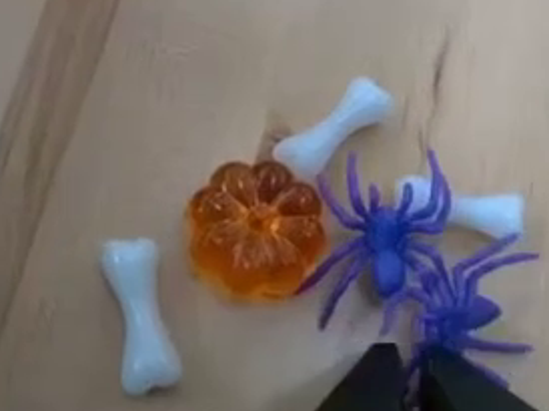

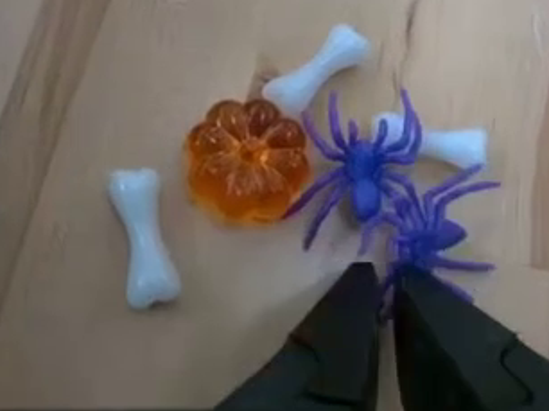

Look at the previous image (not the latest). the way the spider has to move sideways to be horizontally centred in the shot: left.
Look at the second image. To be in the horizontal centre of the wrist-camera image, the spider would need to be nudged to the left.
